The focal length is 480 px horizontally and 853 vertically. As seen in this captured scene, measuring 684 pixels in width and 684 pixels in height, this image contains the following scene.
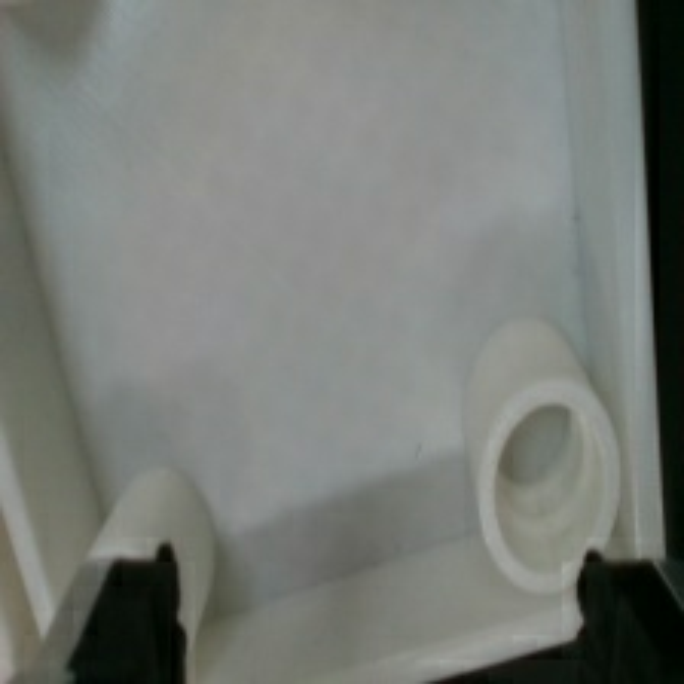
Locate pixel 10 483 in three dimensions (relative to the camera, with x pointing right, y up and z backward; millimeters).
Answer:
(-89, -22, -128)

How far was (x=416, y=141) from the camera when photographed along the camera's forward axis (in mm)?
131

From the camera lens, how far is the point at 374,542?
152 millimetres

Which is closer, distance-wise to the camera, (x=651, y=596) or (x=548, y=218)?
(x=651, y=596)

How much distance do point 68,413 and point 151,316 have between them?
32 mm

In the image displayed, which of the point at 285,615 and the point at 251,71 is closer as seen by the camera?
the point at 251,71

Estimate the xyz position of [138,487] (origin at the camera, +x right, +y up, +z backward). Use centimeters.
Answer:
(-6.4, -2.6, -14.9)

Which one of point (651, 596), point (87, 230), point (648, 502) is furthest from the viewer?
point (87, 230)

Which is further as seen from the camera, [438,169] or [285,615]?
[285,615]

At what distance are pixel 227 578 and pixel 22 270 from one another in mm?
80

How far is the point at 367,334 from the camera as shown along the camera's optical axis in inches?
5.57

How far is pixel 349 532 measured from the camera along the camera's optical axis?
153 millimetres

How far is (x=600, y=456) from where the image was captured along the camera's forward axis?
11.8 cm

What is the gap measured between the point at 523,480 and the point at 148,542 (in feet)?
0.353

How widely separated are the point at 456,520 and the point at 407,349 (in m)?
0.035

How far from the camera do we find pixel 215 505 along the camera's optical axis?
154mm

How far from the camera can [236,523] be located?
0.155 meters

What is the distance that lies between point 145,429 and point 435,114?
0.103 meters

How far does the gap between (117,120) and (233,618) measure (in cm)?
9.3

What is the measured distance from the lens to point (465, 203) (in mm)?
133

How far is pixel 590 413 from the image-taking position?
0.115 meters

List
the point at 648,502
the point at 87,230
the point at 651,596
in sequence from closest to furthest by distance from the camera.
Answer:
1. the point at 651,596
2. the point at 648,502
3. the point at 87,230

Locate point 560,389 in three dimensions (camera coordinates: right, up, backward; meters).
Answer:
(0.050, -0.007, -0.113)
